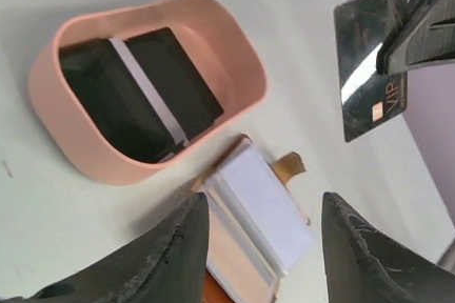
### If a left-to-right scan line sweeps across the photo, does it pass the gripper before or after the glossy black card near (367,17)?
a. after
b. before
b

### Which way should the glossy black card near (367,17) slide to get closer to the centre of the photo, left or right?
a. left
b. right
a

